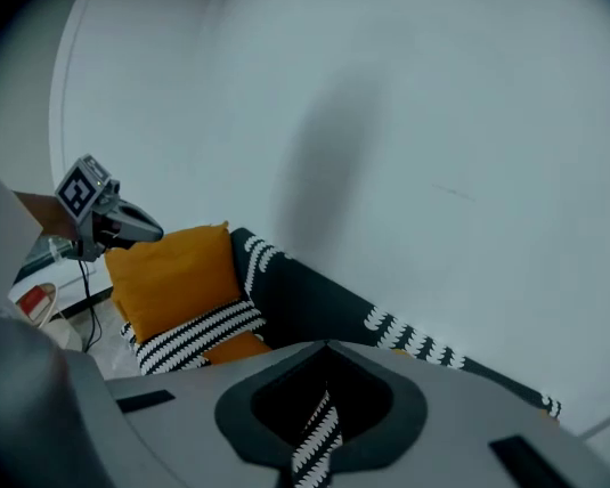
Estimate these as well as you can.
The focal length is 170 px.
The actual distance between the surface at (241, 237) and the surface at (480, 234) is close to 33.5 inches.
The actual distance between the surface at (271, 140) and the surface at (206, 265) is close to 21.5 inches.
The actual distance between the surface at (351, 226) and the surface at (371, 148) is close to 7.9 inches.
